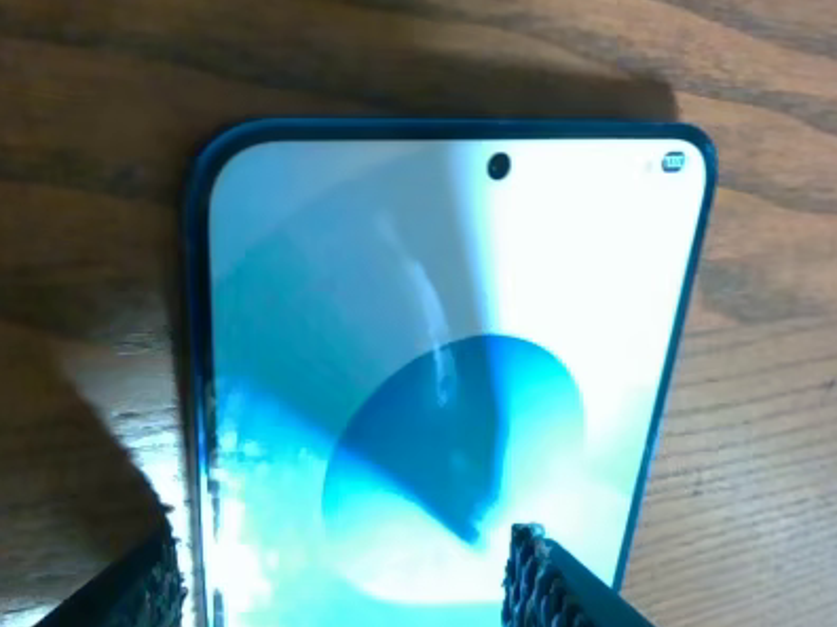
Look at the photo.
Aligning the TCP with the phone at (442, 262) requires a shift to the right.
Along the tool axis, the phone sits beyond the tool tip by 1.1 cm.
